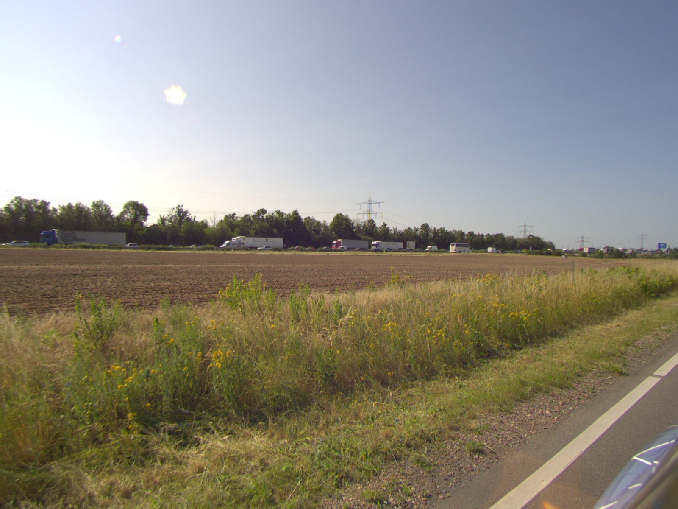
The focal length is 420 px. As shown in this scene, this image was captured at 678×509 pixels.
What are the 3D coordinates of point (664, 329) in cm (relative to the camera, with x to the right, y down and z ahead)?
(629, 140, 869)

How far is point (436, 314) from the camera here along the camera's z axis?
25.5 ft

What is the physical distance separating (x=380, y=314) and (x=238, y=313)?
2393 mm

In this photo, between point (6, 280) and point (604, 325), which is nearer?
point (604, 325)

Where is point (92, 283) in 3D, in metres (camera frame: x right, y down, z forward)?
(-7.27, 0.82, 11.87)

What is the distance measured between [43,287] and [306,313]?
8.01 metres

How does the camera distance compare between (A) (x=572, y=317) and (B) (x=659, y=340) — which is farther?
(A) (x=572, y=317)

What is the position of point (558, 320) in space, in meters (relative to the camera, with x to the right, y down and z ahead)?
(4.88, 1.41, 9.81)

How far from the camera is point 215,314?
6643mm

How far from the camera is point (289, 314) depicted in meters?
7.09

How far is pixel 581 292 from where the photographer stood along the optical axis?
11.5 metres

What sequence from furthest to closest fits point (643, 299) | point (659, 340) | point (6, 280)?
point (643, 299) > point (6, 280) > point (659, 340)

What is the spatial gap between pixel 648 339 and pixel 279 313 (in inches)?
253

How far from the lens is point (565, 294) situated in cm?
1019

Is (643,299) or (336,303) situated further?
(643,299)

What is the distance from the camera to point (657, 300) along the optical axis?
1495 centimetres

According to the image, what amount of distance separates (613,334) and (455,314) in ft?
9.24

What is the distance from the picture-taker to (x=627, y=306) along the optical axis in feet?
44.1

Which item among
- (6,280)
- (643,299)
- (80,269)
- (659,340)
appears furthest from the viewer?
(80,269)

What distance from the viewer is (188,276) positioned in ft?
49.3

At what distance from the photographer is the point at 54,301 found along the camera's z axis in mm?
8486

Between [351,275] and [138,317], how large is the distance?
13116 mm

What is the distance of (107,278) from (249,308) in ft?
31.4
